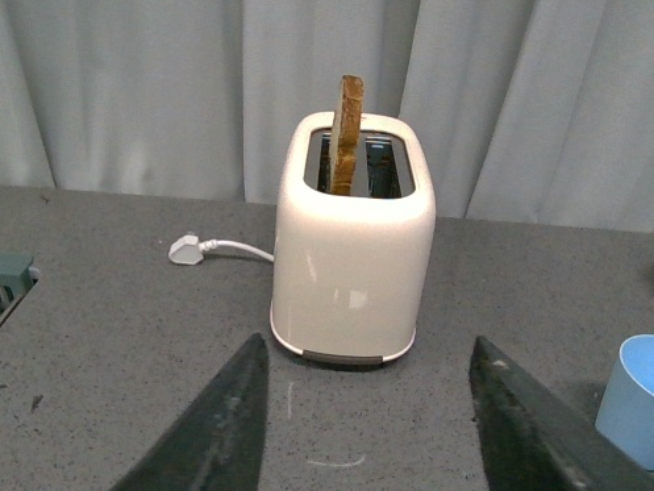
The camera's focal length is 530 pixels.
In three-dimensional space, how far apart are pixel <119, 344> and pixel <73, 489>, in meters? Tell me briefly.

Pixel <73, 489> lies at a distance from pixel <119, 344> of about 0.148 m.

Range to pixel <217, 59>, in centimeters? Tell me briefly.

Measured from the camera, pixel <217, 59> is 63.4 cm away.

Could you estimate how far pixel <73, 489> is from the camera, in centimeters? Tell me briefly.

From the viewpoint of this photo, pixel <73, 489> is 35.6 cm away.

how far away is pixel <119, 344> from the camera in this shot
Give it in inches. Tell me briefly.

The z-distance from the camera to pixel <119, 344> is 18.9 in.

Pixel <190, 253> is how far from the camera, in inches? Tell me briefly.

Pixel <190, 253> is at a depth of 23.1 in.

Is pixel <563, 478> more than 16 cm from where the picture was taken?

No

